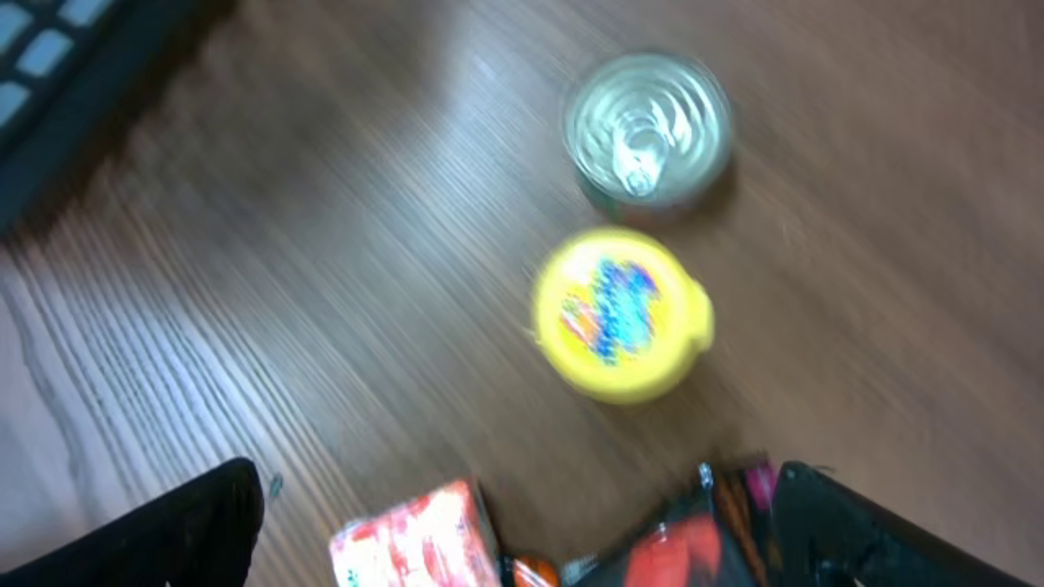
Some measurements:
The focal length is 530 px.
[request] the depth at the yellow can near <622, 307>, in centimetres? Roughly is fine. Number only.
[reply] 17
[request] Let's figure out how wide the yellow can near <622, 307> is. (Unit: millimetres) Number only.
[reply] 60
